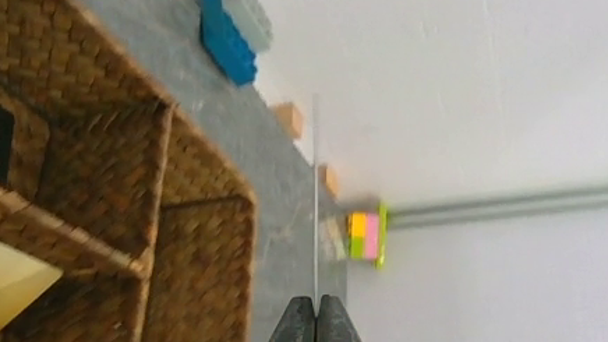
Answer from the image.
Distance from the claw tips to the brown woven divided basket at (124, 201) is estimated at 0.177m.
